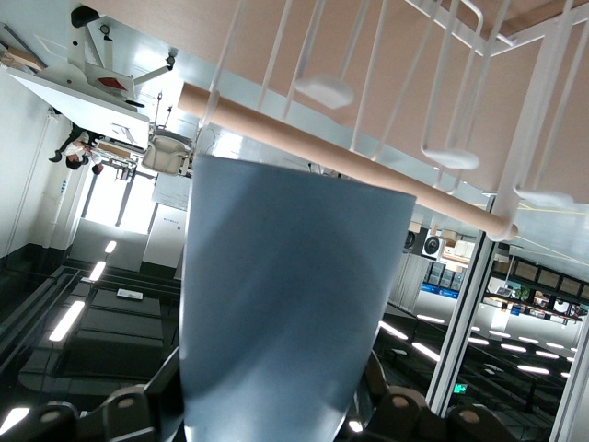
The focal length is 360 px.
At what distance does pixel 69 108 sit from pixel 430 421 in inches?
76.69

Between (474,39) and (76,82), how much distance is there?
1523mm

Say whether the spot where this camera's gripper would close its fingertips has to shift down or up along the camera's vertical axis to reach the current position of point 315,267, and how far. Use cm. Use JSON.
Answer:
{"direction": "up", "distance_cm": 5.0}

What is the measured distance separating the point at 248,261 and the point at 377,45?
9.68 inches

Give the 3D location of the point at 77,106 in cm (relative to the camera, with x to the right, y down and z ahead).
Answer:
(-95.4, -51.5, 153.6)

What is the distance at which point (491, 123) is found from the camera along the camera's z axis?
48.8 centimetres

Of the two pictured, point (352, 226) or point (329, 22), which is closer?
point (352, 226)

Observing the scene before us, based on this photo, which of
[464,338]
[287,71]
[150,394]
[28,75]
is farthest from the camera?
[28,75]

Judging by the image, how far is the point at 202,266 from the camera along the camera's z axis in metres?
0.10

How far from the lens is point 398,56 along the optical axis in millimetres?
388

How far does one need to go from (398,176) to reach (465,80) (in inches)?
7.30

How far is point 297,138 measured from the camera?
7.45 inches

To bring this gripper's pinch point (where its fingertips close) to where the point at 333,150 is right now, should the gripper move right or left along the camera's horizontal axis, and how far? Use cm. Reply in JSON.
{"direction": "right", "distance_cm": 3.0}

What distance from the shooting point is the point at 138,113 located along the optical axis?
4.849ft

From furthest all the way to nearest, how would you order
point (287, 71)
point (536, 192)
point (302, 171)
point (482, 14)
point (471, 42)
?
point (287, 71) → point (471, 42) → point (482, 14) → point (536, 192) → point (302, 171)

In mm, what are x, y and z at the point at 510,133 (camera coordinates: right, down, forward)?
(302, -130, 501)

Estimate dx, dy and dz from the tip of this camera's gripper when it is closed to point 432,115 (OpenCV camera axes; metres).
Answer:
(0.096, -0.132, 0.062)

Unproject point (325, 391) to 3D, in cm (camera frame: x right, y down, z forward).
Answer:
(0.9, 5.5, 11.6)

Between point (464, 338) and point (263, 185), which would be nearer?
point (263, 185)

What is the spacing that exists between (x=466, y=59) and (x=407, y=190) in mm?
211

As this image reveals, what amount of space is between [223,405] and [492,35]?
327mm

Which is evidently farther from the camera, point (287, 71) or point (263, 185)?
point (287, 71)

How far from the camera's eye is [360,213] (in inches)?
3.85

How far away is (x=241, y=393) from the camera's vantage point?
0.369 feet

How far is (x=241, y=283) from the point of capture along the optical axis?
0.10 metres

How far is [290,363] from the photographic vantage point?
0.360ft

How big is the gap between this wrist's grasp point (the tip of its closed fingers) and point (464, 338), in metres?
0.84
